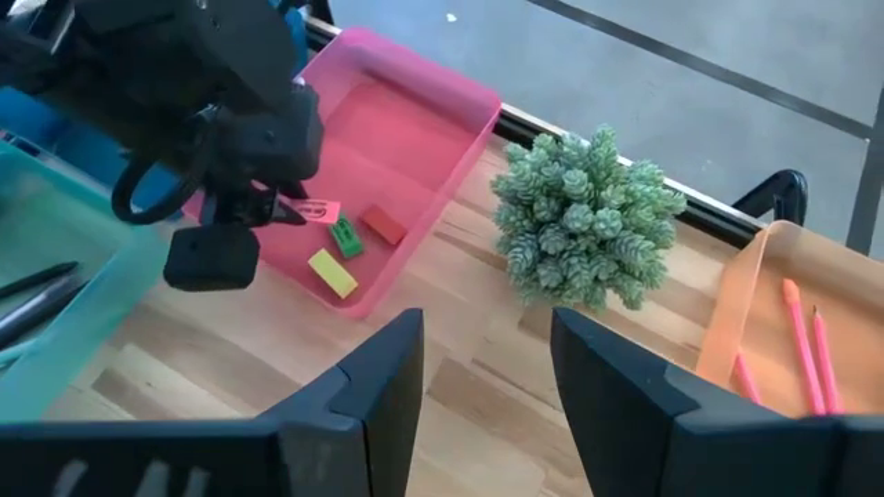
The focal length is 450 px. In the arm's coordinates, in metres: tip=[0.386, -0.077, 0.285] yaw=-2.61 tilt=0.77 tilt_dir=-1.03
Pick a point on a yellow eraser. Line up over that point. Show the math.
Yellow eraser: pixel (329, 269)
Going straight down, the gripper lands at: (467, 411)
Error right in the image: about -0.127 m
Error up in the image: about 0.123 m
Image right, in the arm's axes = (cos(yaw), sin(yaw)) = (cos(-2.61), sin(-2.61)) = (-0.862, -0.507)
Image up, in the arm's axes = (-sin(yaw), cos(yaw)) = (0.507, -0.862)
Move = error right * image right + error up * image up = -0.127 * (-0.862, -0.507) + 0.123 * (0.507, -0.862) = (0.172, -0.042) m
Target = tip + move = (0.386, -0.077) + (0.172, -0.042) = (0.558, -0.119) m
Length of the move = sqrt(0.172^2 + (-0.042)^2) = 0.177 m
Lined up already (within 0.02 m)? 0.177 >= 0.02, so no
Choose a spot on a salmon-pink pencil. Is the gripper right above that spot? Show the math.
Salmon-pink pencil: pixel (790, 289)
Going straight down, the gripper lands at: (467, 411)
Error right in the image: about 0.314 m
Error up in the image: about 0.110 m
Image right, in the arm's axes = (cos(yaw), sin(yaw)) = (cos(-2.61), sin(-2.61)) = (-0.862, -0.507)
Image up, in the arm's axes = (-sin(yaw), cos(yaw)) = (0.507, -0.862)
Move = error right * image right + error up * image up = 0.314 * (-0.862, -0.507) + 0.110 * (0.507, -0.862) = (-0.215, -0.254) m
Target = tip + move = (0.386, -0.077) + (-0.215, -0.254) = (0.171, -0.331) m
Length of the move = sqrt((-0.215)^2 + (-0.254)^2) = 0.333 m
Lined up (within 0.02 m)? 0.333 >= 0.02, so no
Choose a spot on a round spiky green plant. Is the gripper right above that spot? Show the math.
Round spiky green plant: pixel (587, 209)
Going straight down, the gripper lands at: (467, 411)
Error right in the image: about 0.080 m
Error up in the image: about 0.121 m
Image right, in the arm's axes = (cos(yaw), sin(yaw)) = (cos(-2.61), sin(-2.61)) = (-0.862, -0.507)
Image up, in the arm's axes = (-sin(yaw), cos(yaw)) = (0.507, -0.862)
Move = error right * image right + error up * image up = 0.080 * (-0.862, -0.507) + 0.121 * (0.507, -0.862) = (-0.008, -0.145) m
Target = tip + move = (0.386, -0.077) + (-0.008, -0.145) = (0.378, -0.222) m
Length of the move = sqrt((-0.008)^2 + (-0.145)^2) = 0.145 m
Lined up (within 0.02 m)? 0.145 >= 0.02, so no
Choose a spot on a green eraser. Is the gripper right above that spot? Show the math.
Green eraser: pixel (341, 229)
Going straight down, the gripper lands at: (467, 411)
Error right in the image: about -0.119 m
Error up in the image: about 0.164 m
Image right, in the arm's axes = (cos(yaw), sin(yaw)) = (cos(-2.61), sin(-2.61)) = (-0.862, -0.507)
Image up, in the arm's axes = (-sin(yaw), cos(yaw)) = (0.507, -0.862)
Move = error right * image right + error up * image up = -0.119 * (-0.862, -0.507) + 0.164 * (0.507, -0.862) = (0.186, -0.081) m
Target = tip + move = (0.386, -0.077) + (0.186, -0.081) = (0.572, -0.158) m
Length of the move = sqrt(0.186^2 + (-0.081)^2) = 0.203 m
Lined up (within 0.02 m)? 0.203 >= 0.02, so no
